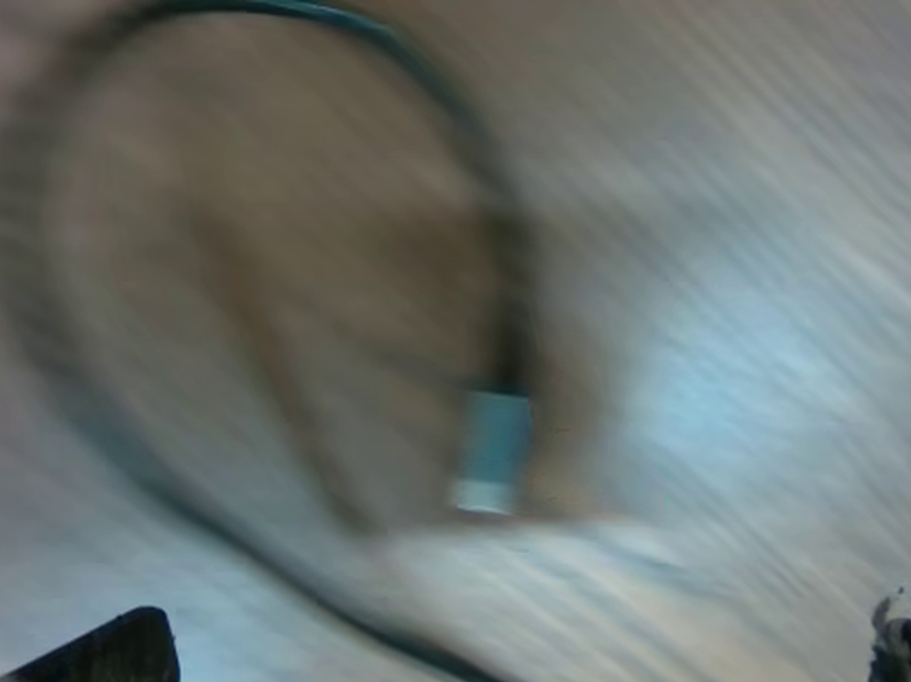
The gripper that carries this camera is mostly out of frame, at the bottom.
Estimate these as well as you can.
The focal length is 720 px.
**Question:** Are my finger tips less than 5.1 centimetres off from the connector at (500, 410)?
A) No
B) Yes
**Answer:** A) No

